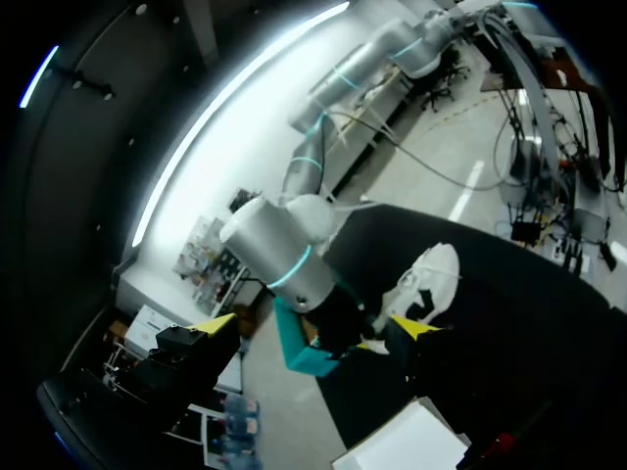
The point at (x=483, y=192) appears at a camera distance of 1.18 meters.
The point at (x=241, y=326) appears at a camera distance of 3.08 meters.
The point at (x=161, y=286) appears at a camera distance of 2.88 meters.
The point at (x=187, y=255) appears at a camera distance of 3.07 meters.
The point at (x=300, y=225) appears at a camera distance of 0.33 meters.
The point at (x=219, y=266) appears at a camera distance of 2.85 meters.
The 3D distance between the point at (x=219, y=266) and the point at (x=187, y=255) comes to 0.80 meters.
